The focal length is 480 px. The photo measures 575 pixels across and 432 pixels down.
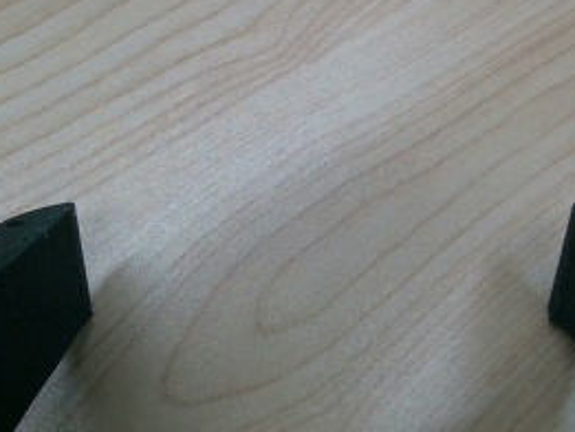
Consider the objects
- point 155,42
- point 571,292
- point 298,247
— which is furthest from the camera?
point 155,42

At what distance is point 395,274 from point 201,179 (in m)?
0.048

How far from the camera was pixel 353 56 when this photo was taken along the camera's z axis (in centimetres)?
12.5

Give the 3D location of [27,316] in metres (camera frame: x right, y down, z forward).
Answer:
(-0.037, 0.014, 0.067)

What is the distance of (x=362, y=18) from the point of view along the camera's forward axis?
0.130 m

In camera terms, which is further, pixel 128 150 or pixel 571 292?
pixel 128 150

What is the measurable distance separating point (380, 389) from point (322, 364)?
0.039ft

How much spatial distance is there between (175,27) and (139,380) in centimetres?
8.9

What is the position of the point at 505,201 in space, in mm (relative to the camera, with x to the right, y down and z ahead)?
(49, -3, 109)

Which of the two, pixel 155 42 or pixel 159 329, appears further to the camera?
pixel 155 42

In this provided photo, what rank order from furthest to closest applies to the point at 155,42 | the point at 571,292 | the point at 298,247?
the point at 155,42, the point at 298,247, the point at 571,292

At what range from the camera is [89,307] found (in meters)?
0.094

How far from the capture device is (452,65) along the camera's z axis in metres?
0.124

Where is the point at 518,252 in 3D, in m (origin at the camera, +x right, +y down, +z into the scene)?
(0.050, 0.008, 0.104)

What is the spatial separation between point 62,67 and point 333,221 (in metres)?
0.080

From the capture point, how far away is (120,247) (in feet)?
0.337

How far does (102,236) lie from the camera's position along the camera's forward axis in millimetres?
104

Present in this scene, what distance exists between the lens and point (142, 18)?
0.422ft

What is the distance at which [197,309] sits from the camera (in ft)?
0.321

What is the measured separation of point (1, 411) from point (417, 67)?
0.114m

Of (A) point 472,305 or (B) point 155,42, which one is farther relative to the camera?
(B) point 155,42

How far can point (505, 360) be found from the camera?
0.311ft
